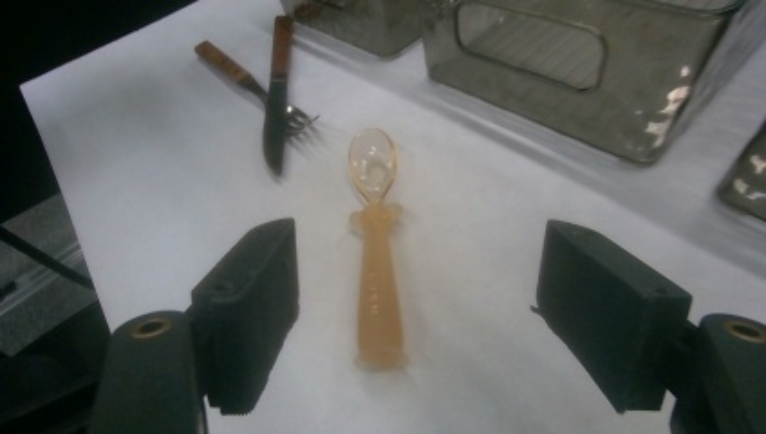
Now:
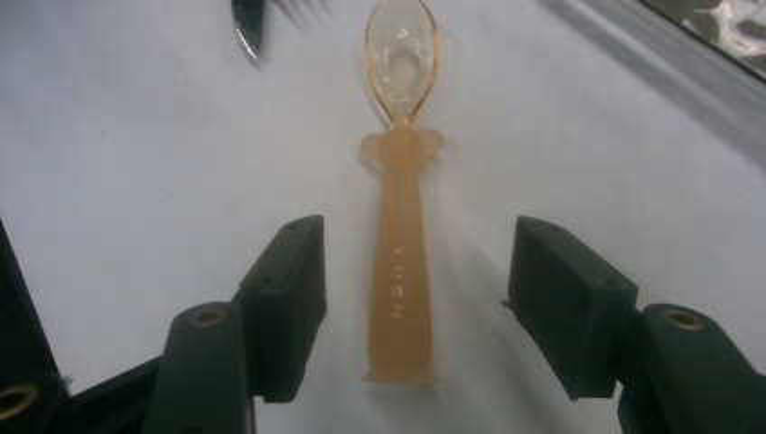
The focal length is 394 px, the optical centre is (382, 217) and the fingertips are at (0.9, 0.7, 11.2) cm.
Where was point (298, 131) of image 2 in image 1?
[306, 217]
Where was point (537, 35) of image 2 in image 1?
[462, 143]
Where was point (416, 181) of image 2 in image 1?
[386, 236]
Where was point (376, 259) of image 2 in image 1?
[360, 287]
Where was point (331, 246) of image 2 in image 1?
[330, 288]
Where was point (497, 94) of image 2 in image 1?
[439, 180]
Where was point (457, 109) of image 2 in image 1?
[413, 192]
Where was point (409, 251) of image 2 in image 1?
[381, 274]
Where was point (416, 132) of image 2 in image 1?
[384, 206]
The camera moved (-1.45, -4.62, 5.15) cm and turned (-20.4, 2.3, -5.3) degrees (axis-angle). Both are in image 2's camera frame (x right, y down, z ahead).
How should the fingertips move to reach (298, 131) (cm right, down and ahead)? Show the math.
In image 1: (306, 217)
Lens distortion: small
With the camera's turn undone = (306, 217) rotated by (20.4, -2.3, 5.3) degrees = (291, 61)
Shift in y = 61 - 131 = -70 px
Pixels from centre = 61 - 217 = -156 px
Depth = (focal length * move down - pixels from centre * move ahead) / shift = (394 * (-4.62) - (-156) * 5.15) / (-70) = (-1820.28 - (-803.4)) / (-70) = -1016.88 / (-70) = 14.5 cm
Right of the camera = (x - centre x) * depth / focal length = (298 - 382) * 14.5 / 394 = -3.1 cm
Down from the camera = (y - centre y) * depth / focal length = (131 - 217) * 14.5 / 394 = -3.2 cm
Offset = (right, down, depth) - fingertips = (-3.1, -3.2, 14.5) - (0.9, 0.7, 11.2) = (-4.0, -3.9, 3.3) cm
If I closed now, would that point be between the fingertips? no
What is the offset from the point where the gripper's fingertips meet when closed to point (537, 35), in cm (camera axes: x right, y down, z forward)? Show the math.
In image 1: (462, 143)
Lens distortion: small
With the camera's turn undone = (462, 143) rotated by (20.4, -2.3, 5.3) degrees = (470, -10)
Shift in x = 470 - 537 = -67 px
Pixels from centre = 470 - 382 = 88 px
Depth = (focal length * move right - pixels from centre * move ahead) / shift = (394 * (-1.45) - 88 * 5.15) / (-67) = (-571.3 - 453.2) / (-67) = -1024.5 / (-67) = 15.3 cm
Right of the camera = (x - centre x) * depth / focal length = (537 - 382) * 15.3 / 394 = 6.0 cm
Down from the camera = (y - centre y) * depth / focal length = (35 - 217) * 15.3 / 394 = -7.1 cm
Offset = (right, down, depth) - fingertips = (6.0, -7.1, 15.3) - (0.9, 0.7, 11.2) = (5.1, -7.8, 4.1) cm
If I closed now, would that point be between the fingertips? no
